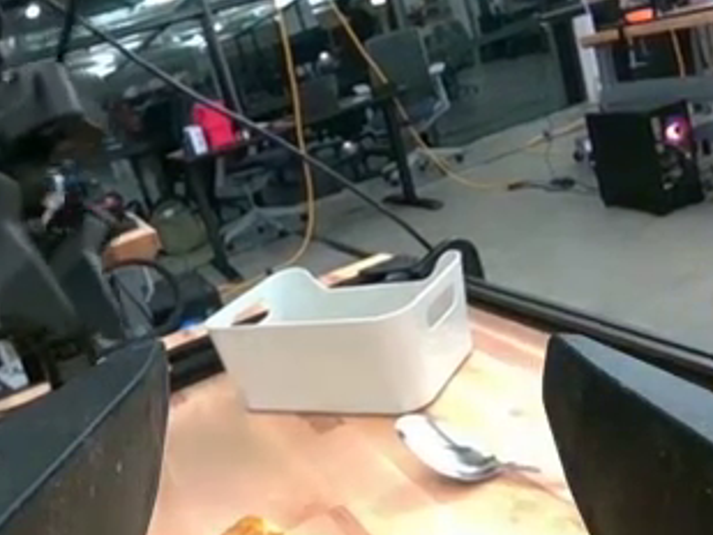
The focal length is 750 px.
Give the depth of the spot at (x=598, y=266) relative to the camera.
10.2 feet

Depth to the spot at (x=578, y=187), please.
14.2 feet

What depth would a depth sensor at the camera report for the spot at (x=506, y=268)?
11.1 feet

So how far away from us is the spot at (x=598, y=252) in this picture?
10.7 feet

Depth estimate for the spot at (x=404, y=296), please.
2.1 feet

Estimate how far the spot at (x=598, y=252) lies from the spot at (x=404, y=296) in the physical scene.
9.1 feet

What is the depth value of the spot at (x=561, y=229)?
12.2 feet

